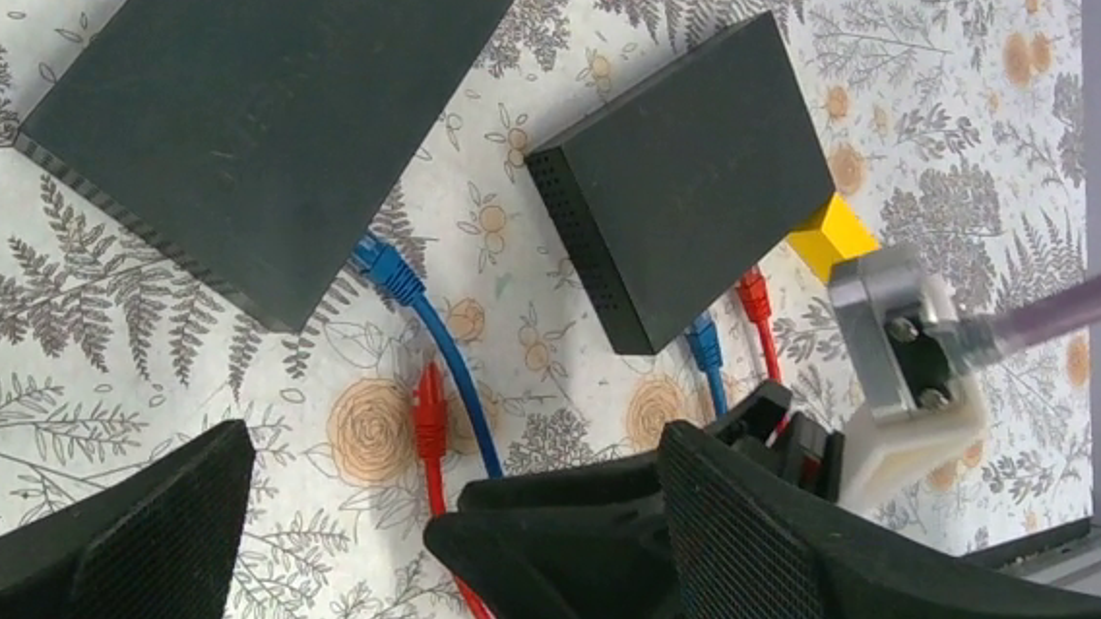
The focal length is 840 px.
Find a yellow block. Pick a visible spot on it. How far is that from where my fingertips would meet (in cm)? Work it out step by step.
Where the fingertips would meet: at (459, 426), depth ≈ 14.9 cm
Yellow block: at (828, 239), depth ≈ 42.9 cm
Ahead = object depth - fingertip depth = 42.9 - 14.9 = 28.0 cm
Right of the fingertips ≈ 18.7 cm
Down from the fingertips ≈ -6.1 cm
Straight-line distance = √(ahead² + right² + down²) = √(28.0² + 18.7² + (-6.1)²) = 34.2 cm
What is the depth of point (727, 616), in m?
0.11
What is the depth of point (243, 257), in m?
0.26
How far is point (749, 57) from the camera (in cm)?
39.2
